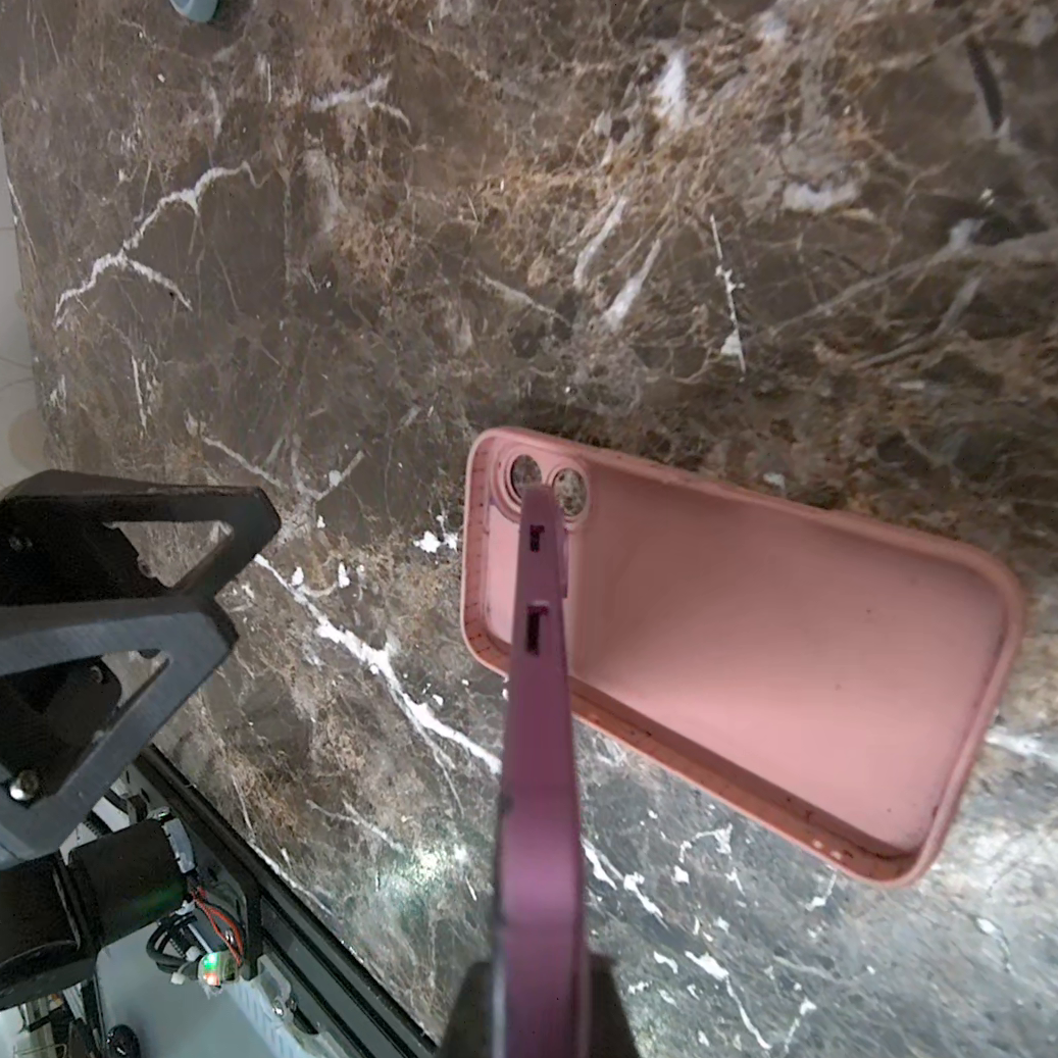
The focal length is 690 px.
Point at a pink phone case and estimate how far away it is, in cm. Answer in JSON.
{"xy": [788, 642], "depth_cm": 16.6}
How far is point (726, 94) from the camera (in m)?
0.154
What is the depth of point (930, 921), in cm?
15.6
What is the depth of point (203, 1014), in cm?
52.8
